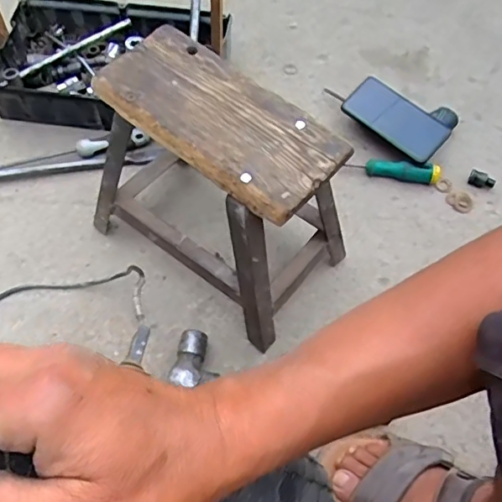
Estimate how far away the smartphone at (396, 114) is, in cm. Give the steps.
Edges: (353, 90), (439, 148)
Physical span parallel to the image plane ≈ 15.0 cm
Span in pixels = √((439 - 353)² + (148 - 90)²) = 104 px
Focal length ≈ 530 px
Depth = focal length · physical span / span in pixels = 530 · 15.0 / 104 = 76.4 cm
